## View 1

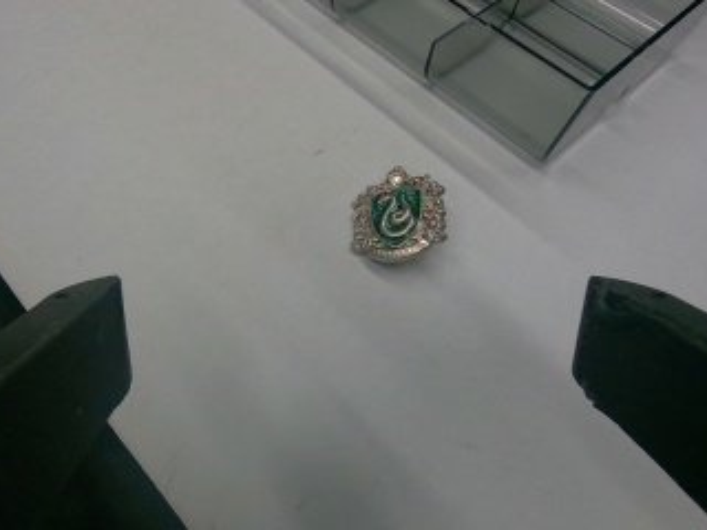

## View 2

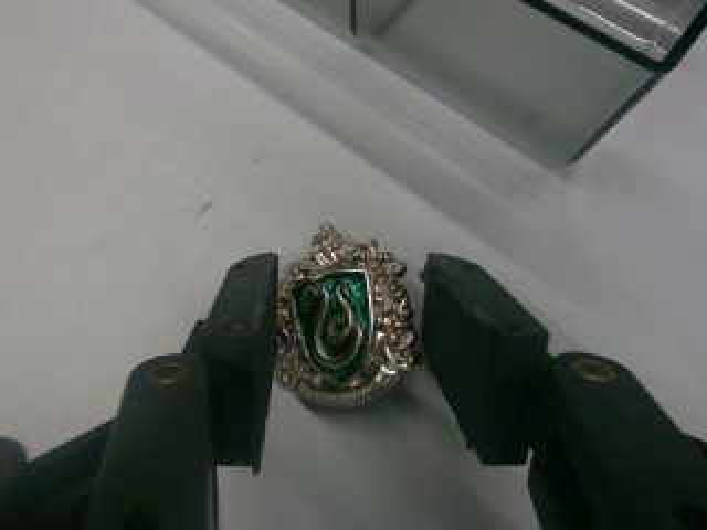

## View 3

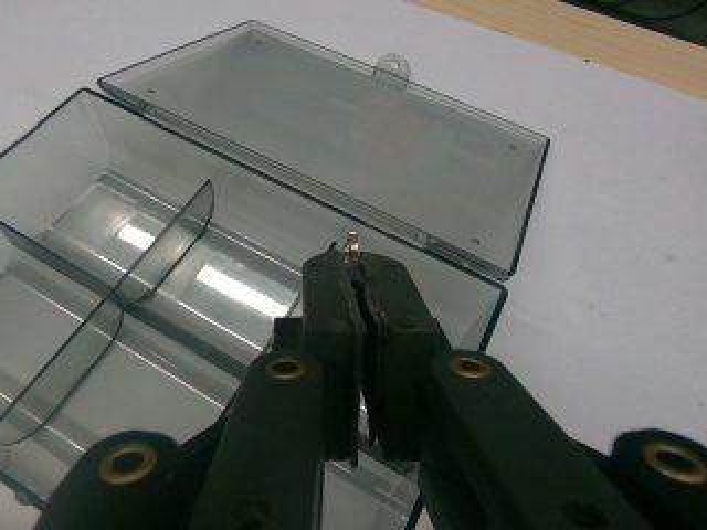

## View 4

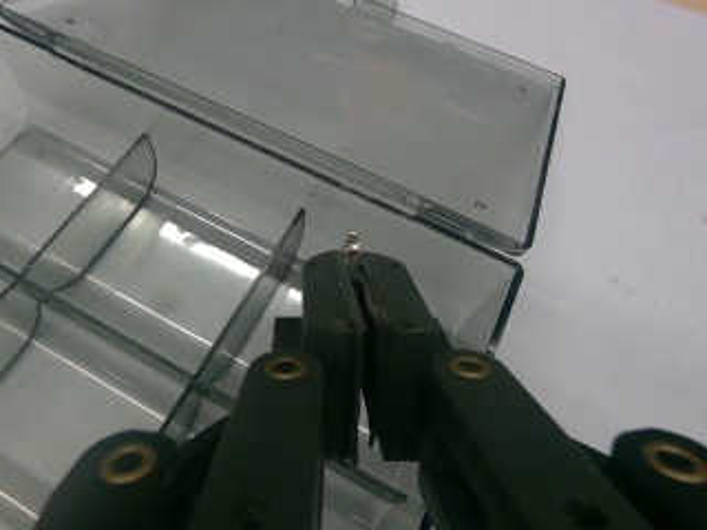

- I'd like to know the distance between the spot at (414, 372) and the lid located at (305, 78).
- 161 millimeters
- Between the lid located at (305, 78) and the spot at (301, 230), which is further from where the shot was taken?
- the lid located at (305, 78)
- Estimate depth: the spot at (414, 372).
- 78 millimeters
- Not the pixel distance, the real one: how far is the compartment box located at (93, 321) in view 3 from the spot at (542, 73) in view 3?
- 275 millimeters
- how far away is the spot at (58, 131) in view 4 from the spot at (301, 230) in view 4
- 106 millimeters
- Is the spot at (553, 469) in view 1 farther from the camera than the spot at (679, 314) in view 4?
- no
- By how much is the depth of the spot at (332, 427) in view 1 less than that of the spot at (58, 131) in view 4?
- 28 millimeters
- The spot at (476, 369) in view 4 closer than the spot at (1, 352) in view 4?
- yes
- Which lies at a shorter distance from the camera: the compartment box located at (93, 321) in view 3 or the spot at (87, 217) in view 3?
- the compartment box located at (93, 321) in view 3
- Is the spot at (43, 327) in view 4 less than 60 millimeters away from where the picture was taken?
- no
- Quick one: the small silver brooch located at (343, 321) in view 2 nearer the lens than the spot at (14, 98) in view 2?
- yes
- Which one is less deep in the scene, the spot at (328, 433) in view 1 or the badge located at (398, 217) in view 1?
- the spot at (328, 433) in view 1
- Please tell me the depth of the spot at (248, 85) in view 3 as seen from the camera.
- 257 millimeters
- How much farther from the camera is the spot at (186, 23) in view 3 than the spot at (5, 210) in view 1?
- 115 millimeters
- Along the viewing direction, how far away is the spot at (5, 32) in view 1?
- 209 millimeters
